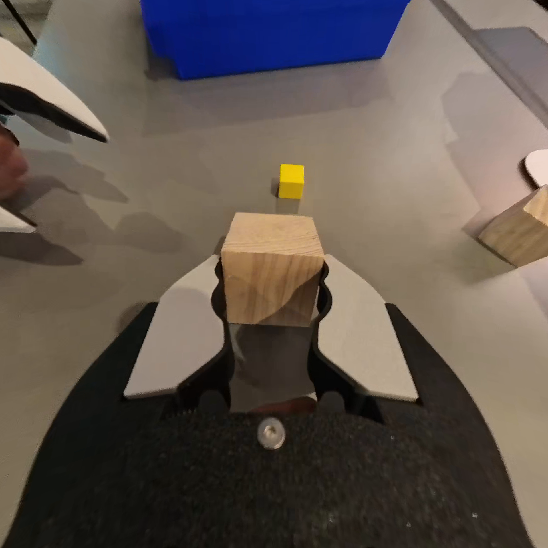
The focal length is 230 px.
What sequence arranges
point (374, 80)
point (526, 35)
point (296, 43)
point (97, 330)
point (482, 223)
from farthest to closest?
point (526, 35) → point (374, 80) → point (296, 43) → point (482, 223) → point (97, 330)

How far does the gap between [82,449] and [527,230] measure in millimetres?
267

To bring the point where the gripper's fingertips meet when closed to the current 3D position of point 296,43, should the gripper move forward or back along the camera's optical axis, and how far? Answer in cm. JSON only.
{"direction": "forward", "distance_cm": 12.1}

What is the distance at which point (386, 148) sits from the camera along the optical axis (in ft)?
0.791

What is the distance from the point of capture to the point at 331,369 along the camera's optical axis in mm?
67

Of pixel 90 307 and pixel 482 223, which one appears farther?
pixel 482 223

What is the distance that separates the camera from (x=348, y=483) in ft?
0.139

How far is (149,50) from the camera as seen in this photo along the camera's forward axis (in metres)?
0.296

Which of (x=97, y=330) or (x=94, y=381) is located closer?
(x=94, y=381)

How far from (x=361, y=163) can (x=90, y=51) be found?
0.368 meters

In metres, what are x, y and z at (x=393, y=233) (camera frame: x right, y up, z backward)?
(0.104, 0.035, -0.200)

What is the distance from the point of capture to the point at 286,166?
0.200 m

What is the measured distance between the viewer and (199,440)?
0.157 ft

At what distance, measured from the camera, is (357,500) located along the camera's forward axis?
0.133 feet

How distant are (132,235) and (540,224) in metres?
0.306

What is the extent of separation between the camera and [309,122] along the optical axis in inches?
9.95

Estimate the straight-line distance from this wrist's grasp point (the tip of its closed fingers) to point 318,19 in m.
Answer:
0.289

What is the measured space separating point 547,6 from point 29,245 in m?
1.936

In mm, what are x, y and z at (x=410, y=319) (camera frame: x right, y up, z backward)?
(102, -34, -171)

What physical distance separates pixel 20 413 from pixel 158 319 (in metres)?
0.144

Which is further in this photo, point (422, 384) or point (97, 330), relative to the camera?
point (97, 330)

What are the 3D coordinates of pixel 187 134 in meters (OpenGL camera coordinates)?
(-0.090, 0.145, -0.239)

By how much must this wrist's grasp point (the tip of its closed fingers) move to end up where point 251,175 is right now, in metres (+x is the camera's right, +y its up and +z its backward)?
(-0.021, 0.085, -0.077)

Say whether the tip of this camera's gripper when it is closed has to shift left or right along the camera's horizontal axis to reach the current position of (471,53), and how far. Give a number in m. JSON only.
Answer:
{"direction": "right", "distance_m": 0.274}

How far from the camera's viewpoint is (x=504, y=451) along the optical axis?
141mm

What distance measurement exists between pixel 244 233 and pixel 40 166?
23.6 cm

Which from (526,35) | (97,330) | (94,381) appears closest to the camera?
(94,381)
